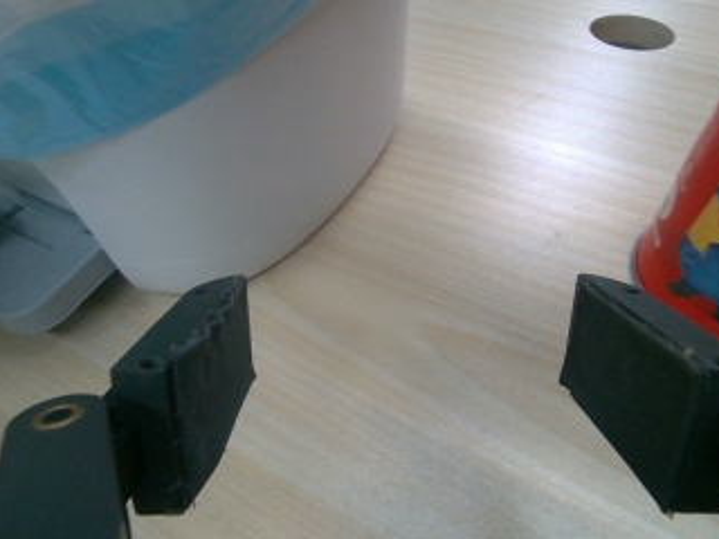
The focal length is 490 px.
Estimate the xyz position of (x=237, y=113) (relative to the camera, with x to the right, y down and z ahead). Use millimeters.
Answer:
(-33, -43, 133)

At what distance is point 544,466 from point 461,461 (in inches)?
0.93

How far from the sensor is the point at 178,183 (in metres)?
0.14

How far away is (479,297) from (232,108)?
10.4 cm

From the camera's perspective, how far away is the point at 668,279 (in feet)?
0.52

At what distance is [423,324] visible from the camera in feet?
0.56

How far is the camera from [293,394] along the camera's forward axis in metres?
0.16

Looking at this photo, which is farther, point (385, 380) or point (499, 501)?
point (385, 380)

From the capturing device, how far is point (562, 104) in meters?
0.25

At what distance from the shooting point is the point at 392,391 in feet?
0.51

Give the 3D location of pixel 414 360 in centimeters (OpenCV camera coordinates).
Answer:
(1.8, 3.0, 16.2)

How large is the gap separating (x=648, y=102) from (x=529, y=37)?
0.09m

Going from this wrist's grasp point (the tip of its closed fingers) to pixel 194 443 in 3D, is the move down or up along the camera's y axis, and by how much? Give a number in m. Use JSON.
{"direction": "down", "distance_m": 0.018}

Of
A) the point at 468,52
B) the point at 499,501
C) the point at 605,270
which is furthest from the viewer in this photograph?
the point at 468,52

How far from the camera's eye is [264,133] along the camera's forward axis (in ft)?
0.47

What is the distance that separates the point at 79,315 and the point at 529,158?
19.8 cm

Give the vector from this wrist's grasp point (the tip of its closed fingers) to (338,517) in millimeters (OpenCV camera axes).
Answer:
(-16, 61, 21)

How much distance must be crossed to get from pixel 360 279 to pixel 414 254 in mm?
24

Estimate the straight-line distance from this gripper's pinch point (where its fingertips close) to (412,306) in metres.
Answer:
0.06

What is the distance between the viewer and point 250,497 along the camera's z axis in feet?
0.45

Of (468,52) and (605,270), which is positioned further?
(468,52)

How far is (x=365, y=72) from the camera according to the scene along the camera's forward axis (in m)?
0.18

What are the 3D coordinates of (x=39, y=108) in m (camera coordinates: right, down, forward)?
(-0.071, -0.036, 0.108)

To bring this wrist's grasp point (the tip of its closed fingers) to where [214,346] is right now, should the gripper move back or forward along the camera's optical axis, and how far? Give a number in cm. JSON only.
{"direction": "back", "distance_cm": 3.5}

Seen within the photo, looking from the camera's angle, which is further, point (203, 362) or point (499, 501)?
point (499, 501)

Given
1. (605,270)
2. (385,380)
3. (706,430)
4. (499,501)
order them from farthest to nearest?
(605,270), (385,380), (499,501), (706,430)

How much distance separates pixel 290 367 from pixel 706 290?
13.2 centimetres
